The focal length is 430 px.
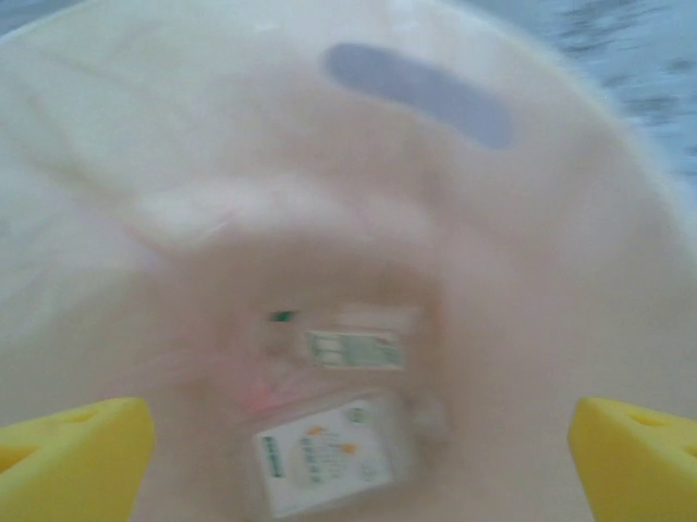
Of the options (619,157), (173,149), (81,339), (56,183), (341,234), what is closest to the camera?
(619,157)

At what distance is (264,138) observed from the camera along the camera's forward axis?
0.196 meters

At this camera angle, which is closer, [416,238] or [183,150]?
[183,150]

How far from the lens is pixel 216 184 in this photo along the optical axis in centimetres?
21.5

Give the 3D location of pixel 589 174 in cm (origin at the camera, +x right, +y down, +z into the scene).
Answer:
(7.9, -2.9, 14.2)

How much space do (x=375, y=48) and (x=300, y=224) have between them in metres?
0.120

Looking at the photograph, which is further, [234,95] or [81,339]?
[81,339]

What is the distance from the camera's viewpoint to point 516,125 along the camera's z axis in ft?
0.501

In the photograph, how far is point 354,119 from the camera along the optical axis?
7.38 inches

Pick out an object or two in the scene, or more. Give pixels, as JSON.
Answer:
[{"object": "white-label bottle", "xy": [328, 462]}]

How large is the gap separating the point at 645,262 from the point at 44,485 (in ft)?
0.520

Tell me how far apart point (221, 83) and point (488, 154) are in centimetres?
11.0

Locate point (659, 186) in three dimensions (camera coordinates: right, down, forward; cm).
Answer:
(8.9, -2.2, 12.3)

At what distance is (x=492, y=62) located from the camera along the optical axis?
0.462 ft

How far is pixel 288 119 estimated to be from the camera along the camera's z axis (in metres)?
0.188

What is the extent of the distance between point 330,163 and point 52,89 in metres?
0.116

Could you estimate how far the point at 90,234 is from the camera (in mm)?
189

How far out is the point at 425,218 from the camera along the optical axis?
23.1cm
